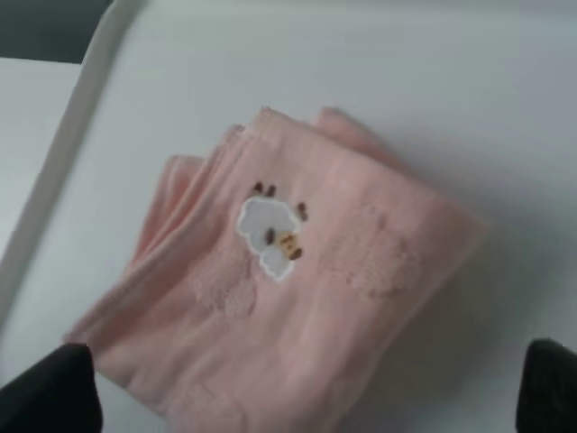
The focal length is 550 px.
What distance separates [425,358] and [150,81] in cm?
22.1

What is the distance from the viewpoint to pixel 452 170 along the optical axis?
241 mm

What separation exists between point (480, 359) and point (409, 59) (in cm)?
13.9

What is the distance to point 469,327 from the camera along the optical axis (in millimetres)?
226

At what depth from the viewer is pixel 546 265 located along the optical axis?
0.716ft

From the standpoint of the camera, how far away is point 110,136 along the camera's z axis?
33.4 centimetres

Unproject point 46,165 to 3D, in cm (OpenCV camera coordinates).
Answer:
(-15.4, -3.3, 35.0)

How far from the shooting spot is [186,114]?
0.311 m

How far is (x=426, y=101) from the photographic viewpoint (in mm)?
253

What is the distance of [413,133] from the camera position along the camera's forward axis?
252 mm

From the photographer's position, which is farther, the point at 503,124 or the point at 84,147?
the point at 84,147

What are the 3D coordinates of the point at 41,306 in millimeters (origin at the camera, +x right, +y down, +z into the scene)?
(-146, 51, 325)

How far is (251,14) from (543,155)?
0.174 metres

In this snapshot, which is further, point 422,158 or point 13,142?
point 13,142

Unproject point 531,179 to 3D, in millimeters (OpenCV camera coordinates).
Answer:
(98, -16, 226)

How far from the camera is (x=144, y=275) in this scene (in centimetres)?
21.5

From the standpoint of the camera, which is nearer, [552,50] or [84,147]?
[552,50]

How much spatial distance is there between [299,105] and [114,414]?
186 millimetres

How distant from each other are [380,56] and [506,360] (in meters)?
0.149

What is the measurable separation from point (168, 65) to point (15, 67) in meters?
0.134

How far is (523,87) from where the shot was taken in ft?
0.771
